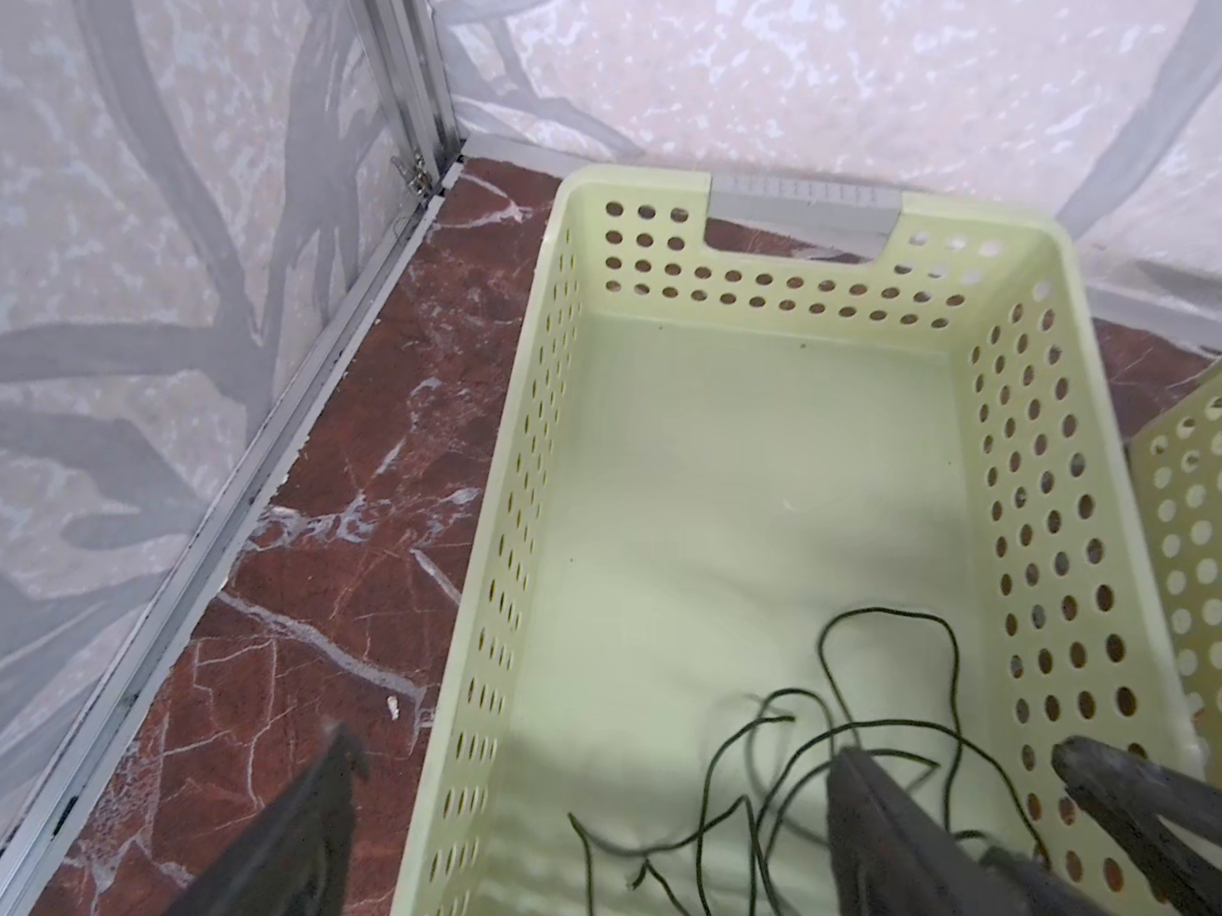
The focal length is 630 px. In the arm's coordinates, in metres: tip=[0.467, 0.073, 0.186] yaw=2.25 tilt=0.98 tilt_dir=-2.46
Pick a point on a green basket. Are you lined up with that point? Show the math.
Green basket: pixel (787, 441)
Where the gripper would land if it went straight down: (589, 799)
Error right in the picture ~ 0.099 m
Error up in the picture ~ 0.141 m
Picture right, in the arm's axes = (cos(yaw), sin(yaw)) = (cos(2.25), sin(2.25)) = (-0.628, 0.778)
Picture up, in the arm's axes = (-sin(yaw), cos(yaw)) = (-0.778, -0.628)
Move = error right * picture right + error up * picture up = 0.099 * (-0.628, 0.778) + 0.141 * (-0.778, -0.628) = (-0.172, -0.012) m
Target = tip + move = (0.467, 0.073) + (-0.172, -0.012) = (0.295, 0.061) m
Length of the move = sqrt((-0.172)**2 + (-0.012)**2) = 0.172 m
Lined up (within 0.02 m)? 0.172 >= 0.02, so no
